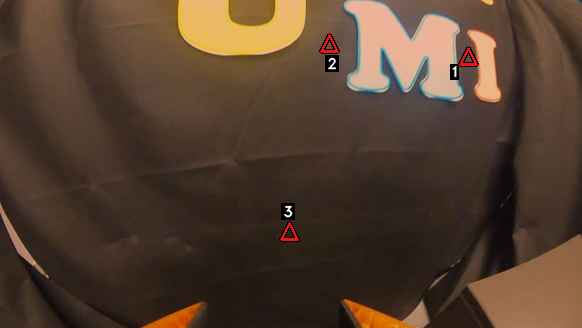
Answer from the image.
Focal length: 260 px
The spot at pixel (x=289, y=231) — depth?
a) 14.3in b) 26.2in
b

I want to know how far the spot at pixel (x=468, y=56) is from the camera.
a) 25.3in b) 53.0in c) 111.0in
a

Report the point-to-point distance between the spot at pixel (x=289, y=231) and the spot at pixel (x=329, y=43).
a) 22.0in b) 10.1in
a

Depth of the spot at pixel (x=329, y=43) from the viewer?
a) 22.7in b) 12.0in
a

